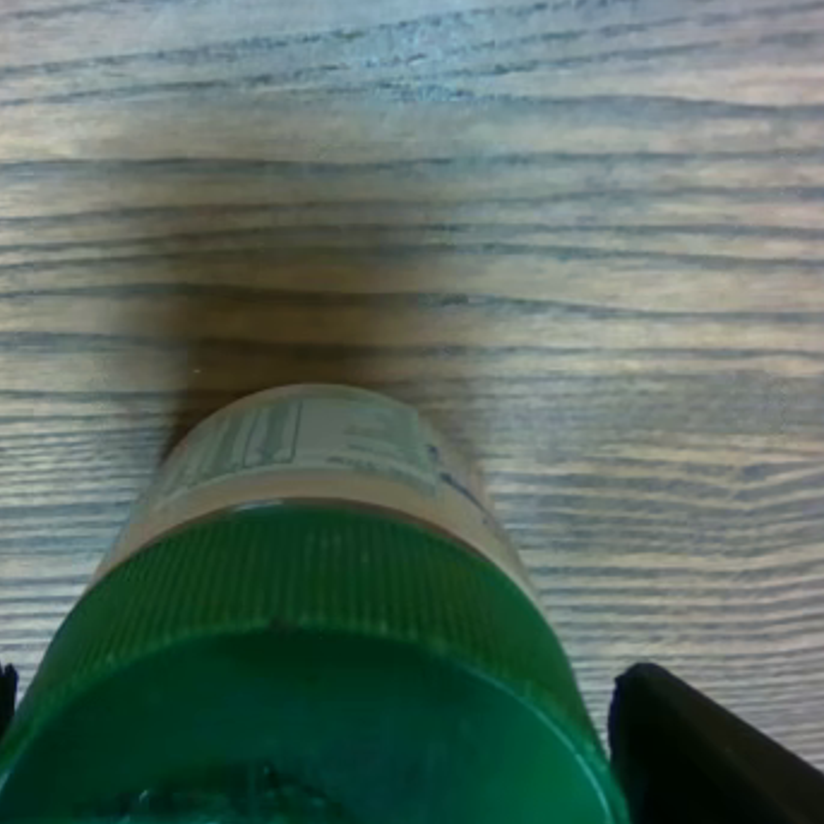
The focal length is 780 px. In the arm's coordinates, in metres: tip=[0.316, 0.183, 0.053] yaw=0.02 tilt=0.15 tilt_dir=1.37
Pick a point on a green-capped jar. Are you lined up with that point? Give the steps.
Green-capped jar: pixel (306, 695)
Going straight down, the gripper lands at: (325, 508)
Offset right in the picture ≈ -0.003 m
Offset up in the picture ≈ 0.017 m (measured parallel to the ground, though from here the point appears below the landing spot)
Picture right, in the arm's axes = (cos(yaw), sin(yaw)) = (cos(0.02), sin(0.02)) = (1.000, 0.020)
Picture up, in the arm's axes = (-sin(yaw), cos(yaw)) = (-0.020, 1.000)
Move = offset right × picture right + offset up × picture up = -0.003 × (1.000, 0.020) + 0.017 × (-0.020, 1.000) = (-0.003, 0.017) m
Target = tip + move = (0.316, 0.183) + (-0.003, 0.017) = (0.313, 0.200) m
Distance to move = √((-0.003)² + 0.017²) = 0.017 m
Lined up (within 0.02 m)? 0.017 < 0.02, so yes
